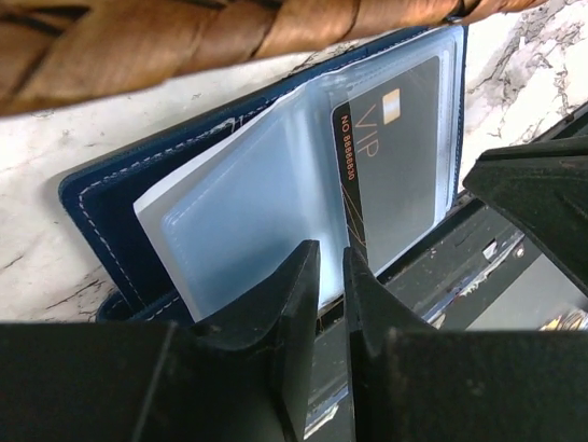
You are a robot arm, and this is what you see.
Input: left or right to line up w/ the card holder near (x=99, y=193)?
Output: left
